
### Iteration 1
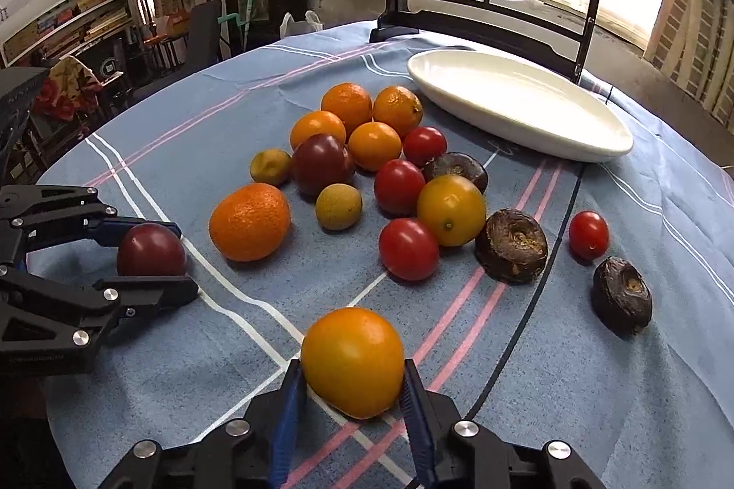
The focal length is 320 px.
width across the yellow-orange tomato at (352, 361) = 4 centimeters

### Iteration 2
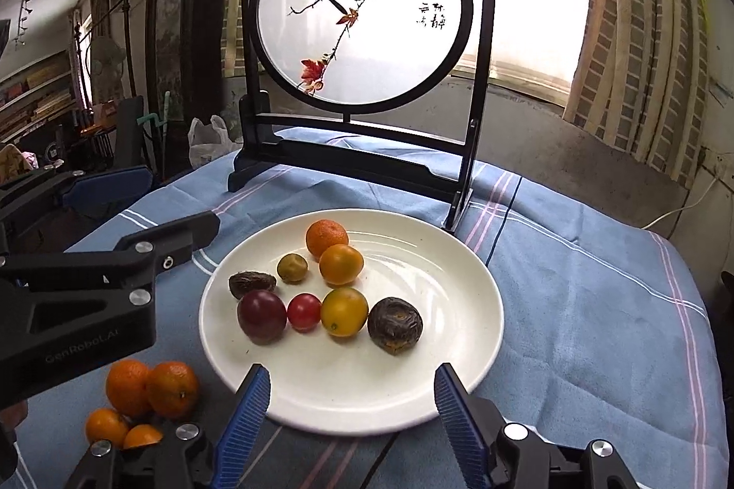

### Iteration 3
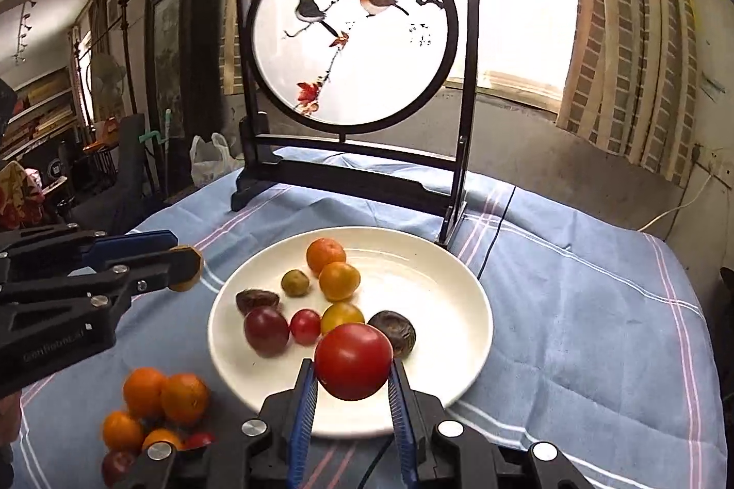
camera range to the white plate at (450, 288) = 31 centimeters
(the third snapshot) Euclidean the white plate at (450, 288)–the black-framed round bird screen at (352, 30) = 34 centimeters
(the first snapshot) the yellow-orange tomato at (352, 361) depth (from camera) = 10 centimeters
